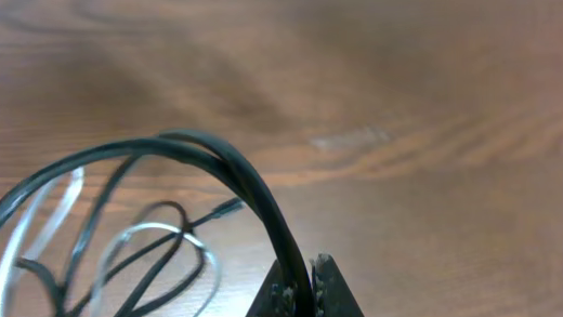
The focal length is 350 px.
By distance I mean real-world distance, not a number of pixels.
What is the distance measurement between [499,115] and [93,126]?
454mm

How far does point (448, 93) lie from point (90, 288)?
17.54 inches

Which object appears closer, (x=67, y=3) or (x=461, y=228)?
(x=461, y=228)

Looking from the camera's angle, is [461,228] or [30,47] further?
[30,47]

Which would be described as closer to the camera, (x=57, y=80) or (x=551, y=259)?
(x=551, y=259)

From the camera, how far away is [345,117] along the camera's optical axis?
1.274 ft

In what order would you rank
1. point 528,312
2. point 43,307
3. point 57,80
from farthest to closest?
point 57,80 → point 43,307 → point 528,312

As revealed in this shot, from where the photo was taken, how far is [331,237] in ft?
1.226

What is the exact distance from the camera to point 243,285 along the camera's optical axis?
0.374m

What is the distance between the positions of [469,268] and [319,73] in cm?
26.6

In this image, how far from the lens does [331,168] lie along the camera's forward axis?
38.2cm

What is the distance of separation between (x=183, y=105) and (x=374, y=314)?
0.307 m

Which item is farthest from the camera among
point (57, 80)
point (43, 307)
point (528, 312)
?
point (57, 80)

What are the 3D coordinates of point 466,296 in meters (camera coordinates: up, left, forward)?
(-0.146, -0.194, 0.358)

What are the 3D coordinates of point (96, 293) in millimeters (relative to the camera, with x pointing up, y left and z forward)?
(-145, 198, 380)

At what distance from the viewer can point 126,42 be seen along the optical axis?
41.3 cm

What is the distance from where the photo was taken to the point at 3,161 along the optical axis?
15.91 inches

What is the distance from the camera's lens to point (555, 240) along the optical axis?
14.15 inches

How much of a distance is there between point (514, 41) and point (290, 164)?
0.291 metres

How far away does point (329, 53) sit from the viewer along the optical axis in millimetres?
398

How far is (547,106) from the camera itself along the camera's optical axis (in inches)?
14.83

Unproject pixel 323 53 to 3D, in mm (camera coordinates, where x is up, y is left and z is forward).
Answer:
(119, -48, 398)

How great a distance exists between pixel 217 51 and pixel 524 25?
1.156 feet
